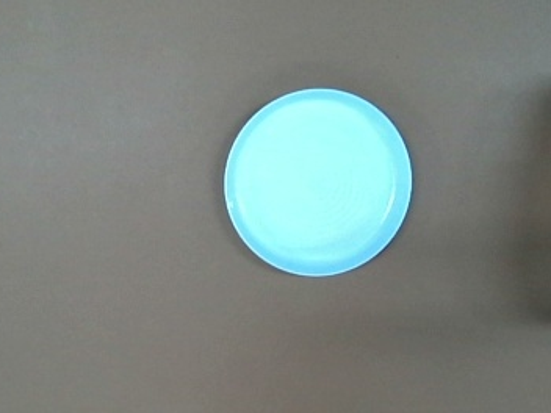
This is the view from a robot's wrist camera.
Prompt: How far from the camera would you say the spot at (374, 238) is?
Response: 62.2 cm.

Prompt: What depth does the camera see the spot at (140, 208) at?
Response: 62.5 cm.

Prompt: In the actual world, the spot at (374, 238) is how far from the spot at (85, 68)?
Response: 33.9 cm.

